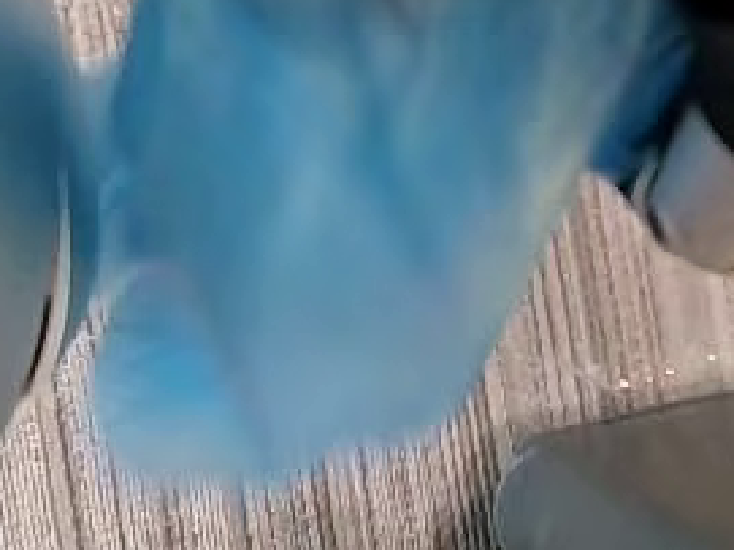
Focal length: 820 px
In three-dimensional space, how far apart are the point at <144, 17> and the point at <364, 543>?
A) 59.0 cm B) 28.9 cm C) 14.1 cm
A
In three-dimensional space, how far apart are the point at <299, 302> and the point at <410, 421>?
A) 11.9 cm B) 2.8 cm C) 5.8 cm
B
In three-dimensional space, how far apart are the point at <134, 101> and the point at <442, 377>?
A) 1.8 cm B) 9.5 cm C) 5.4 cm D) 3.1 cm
C
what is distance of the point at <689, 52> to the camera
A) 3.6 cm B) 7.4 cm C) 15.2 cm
B
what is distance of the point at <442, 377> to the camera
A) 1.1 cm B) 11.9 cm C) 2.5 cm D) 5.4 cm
B
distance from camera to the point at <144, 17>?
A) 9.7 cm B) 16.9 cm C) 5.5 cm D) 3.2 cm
A
